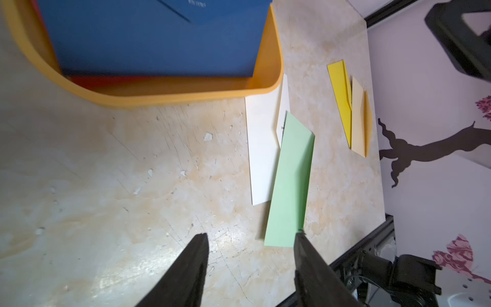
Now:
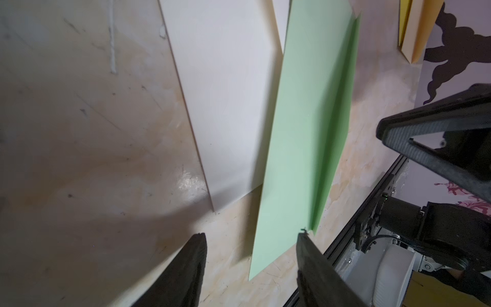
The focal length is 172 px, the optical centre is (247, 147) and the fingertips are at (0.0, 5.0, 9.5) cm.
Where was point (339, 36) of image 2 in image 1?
[304, 143]
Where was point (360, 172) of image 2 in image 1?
[336, 222]
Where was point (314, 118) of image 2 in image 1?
[294, 176]
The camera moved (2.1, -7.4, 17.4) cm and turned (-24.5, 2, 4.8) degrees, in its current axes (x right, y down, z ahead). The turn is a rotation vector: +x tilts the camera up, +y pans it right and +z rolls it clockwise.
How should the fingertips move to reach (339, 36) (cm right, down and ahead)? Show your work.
In image 1: (304, 143)
Lens distortion: small
Without the rotation = (304, 143) rotated by (24.5, -2, -4.8) degrees = (300, 59)
Disparity in x = 300 − 339 = -39 px
Pixels from centre = 300 − 247 = 53 px
Depth = (focal length × move right − pixels from centre × move ahead) ÷ disparity = (172 × 2.1 − 53 × 17.4) ÷ (-39) = (361.2 − 922.2) ÷ (-39) = -561 ÷ (-39) = 14.4 cm
Right of the camera ≈ 7.7 cm
Down from the camera ≈ -8.7 cm
From the fingertips = (right, down, depth) − fingertips = (7.7, -8.7, 14.4) − (0.0, 5.0, 9.5) = (7.7, -13.7, 4.9) cm
If I closed now, would that point be between the fingertips? no
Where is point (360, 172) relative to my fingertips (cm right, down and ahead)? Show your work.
In image 1: (336, 222)
Lens distortion: small
Without the rotation = (336, 222) rotated by (24.5, -2, -4.8) degrees = (325, 137)
Disparity in x = 325 − 360 = -35 px
Pixels from centre = 325 − 247 = 78 px
Depth = (focal length × move right − pixels from centre × move ahead) ÷ disparity = (172 × 2.1 − 78 × 17.4) ÷ (-35) = (361.2 − 1357.2) ÷ (-35) = -996 ÷ (-35) = 28.5 cm
Right of the camera ≈ 18.8 cm
Down from the camera ≈ 3.9 cm
From the fingertips = (right, down, depth) − fingertips = (18.8, 3.9, 28.5) − (0.0, 5.0, 9.5) = (18.8, -1.1, 19.0) cm
If I closed now, would that point be between the fingertips? no
